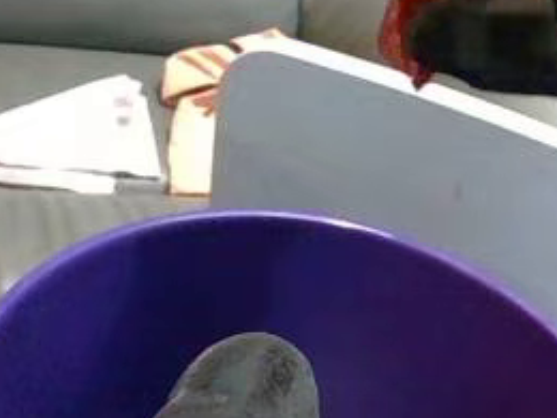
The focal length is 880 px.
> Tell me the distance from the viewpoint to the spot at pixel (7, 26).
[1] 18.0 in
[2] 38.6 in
[2]
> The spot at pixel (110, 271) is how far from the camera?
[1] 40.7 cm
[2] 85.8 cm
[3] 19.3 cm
[1]
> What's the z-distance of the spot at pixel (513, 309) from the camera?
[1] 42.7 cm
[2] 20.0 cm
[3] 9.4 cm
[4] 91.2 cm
[1]
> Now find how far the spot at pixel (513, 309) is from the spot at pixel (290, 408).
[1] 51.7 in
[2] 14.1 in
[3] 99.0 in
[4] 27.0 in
[2]
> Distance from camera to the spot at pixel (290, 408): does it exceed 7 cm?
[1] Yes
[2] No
[1]
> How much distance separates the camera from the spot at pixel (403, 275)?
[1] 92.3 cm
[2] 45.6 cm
[2]
